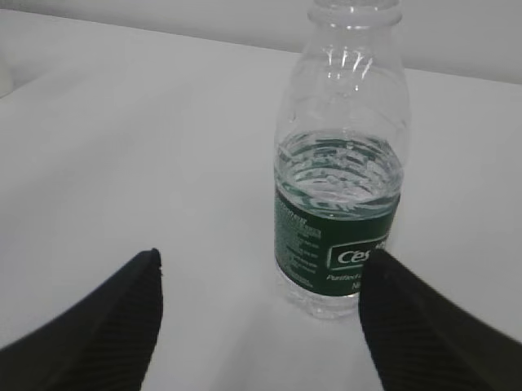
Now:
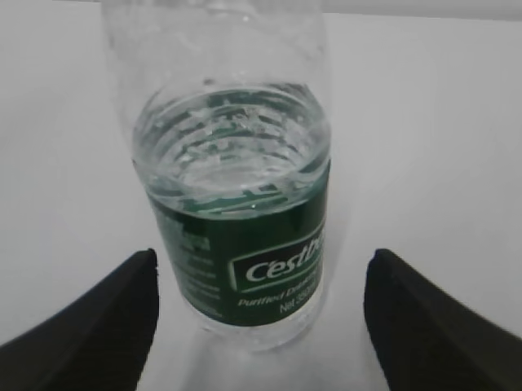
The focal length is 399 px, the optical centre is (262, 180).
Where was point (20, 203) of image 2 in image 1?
[143, 195]
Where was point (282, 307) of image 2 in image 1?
[354, 285]
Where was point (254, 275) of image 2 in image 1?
[343, 259]
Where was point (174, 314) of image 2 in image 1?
[264, 287]
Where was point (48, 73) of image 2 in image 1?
[150, 94]
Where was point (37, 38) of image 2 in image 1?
[137, 62]
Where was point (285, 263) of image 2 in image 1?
[364, 253]
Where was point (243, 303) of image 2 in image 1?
[330, 277]
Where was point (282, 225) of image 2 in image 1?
[368, 228]
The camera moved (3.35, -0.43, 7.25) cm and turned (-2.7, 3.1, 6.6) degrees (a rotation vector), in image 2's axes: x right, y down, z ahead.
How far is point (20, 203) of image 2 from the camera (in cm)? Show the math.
Match in image 1: (143, 195)
Lens distortion: small
Corrected for the turn = (143, 195) rotated by (2.7, -3.1, -6.6) degrees = (121, 191)
Parallax in x = 121 - 20 = 101 px
Pixels from centre = 121 - 262 = -141 px
Depth = (focal length · move right - pixels from centre · move ahead) / parallax = (399 · 3.35 - (-141) · 7.25) / 101 = (1336.65 - (-1022.25)) / 101 = 2358.9 / 101 = 23.4 cm
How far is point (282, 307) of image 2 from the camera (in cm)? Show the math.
Match in image 1: (354, 285)
Lens distortion: small
Corrected for the turn = (354, 285) rotated by (2.7, -3.1, -6.6) degrees = (341, 254)
Parallax in x = 341 - 282 = 59 px
Pixels from centre = 341 - 262 = 79 px
Depth = (focal length · move right - pixels from centre · move ahead) / parallax = (399 · 3.35 - 79 · 7.25) / 59 = (1336.65 - 572.75) / 59 = 763.9 / 59 = 12.9 cm
